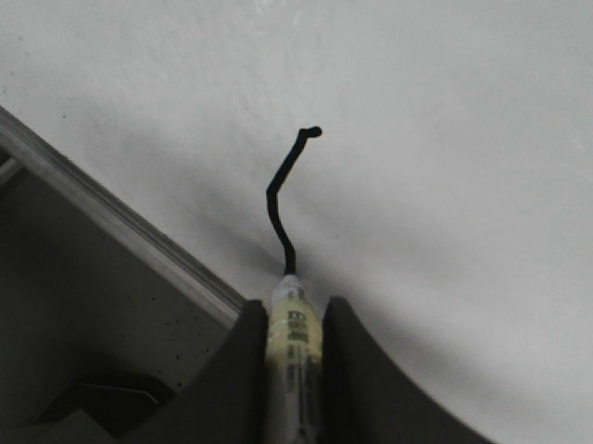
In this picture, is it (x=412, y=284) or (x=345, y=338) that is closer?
(x=345, y=338)

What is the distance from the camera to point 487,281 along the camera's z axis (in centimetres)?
15.8

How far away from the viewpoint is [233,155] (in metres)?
0.184

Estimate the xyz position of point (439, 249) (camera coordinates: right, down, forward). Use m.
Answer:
(0.049, 0.013, 0.161)

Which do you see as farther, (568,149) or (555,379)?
(555,379)

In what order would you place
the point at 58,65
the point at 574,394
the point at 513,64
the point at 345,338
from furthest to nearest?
the point at 58,65 > the point at 574,394 > the point at 513,64 > the point at 345,338

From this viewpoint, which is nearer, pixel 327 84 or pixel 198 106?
pixel 327 84

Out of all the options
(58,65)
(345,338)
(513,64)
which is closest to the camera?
(345,338)

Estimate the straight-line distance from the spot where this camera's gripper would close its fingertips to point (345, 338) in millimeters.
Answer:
27

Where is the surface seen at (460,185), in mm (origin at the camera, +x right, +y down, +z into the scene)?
(53, -9, 151)

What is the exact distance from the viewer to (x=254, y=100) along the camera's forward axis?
173 mm

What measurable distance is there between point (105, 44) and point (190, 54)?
43 millimetres

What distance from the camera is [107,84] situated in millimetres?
199

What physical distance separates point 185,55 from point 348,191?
83 millimetres

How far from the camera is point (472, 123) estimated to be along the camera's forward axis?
0.144m

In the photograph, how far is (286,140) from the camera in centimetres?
17.2

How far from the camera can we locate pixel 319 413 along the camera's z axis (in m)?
0.083

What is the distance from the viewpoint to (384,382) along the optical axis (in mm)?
77

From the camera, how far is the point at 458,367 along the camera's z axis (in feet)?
0.566

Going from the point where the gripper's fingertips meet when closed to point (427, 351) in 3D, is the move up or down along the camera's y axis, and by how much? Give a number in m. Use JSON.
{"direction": "down", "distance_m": 0.022}

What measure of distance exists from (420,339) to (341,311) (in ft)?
0.273

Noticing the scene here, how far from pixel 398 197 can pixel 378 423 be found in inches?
4.12

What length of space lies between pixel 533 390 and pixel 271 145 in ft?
0.429

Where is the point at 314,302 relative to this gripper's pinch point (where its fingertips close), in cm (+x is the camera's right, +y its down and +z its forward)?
(0.5, 0.6, 7.3)

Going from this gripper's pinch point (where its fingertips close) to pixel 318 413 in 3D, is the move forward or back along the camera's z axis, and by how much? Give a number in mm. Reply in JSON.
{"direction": "back", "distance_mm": 34}

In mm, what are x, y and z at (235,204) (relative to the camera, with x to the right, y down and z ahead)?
(-27, -3, 191)
